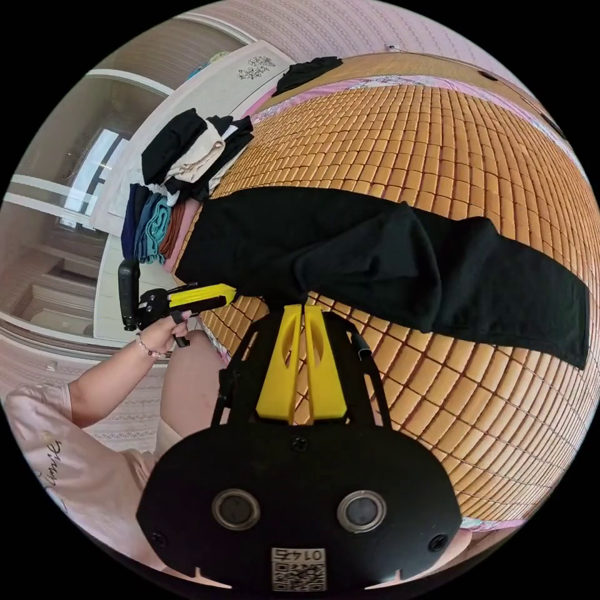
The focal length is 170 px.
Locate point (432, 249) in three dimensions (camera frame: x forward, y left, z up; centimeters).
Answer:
(15.6, -14.5, 6.3)

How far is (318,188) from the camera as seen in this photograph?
26.5cm

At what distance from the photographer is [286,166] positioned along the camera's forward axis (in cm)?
33.0

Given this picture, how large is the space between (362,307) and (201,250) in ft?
1.639

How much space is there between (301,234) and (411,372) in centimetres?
24.6

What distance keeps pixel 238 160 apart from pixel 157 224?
388mm

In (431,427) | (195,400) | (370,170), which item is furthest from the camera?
(195,400)

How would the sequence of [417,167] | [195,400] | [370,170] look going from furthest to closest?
[195,400]
[370,170]
[417,167]

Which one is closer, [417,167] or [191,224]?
[417,167]

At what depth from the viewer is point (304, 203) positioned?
0.272 meters

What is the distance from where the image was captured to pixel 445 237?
15.6 centimetres

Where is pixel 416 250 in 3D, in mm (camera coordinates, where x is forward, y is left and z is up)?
(165, -129, 63)

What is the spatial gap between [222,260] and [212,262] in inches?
2.26

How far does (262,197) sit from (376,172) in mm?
237

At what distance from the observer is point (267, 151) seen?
396 mm

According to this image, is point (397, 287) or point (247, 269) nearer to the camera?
point (397, 287)

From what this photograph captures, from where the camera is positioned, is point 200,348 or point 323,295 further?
point 200,348

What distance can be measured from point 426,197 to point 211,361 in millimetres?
526

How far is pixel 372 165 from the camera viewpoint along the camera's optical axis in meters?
0.220

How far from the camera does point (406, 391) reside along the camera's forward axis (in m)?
0.156

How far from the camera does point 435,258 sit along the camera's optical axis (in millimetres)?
155

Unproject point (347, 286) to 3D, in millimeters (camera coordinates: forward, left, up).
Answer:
(205, -56, 25)

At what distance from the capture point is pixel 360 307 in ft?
0.647
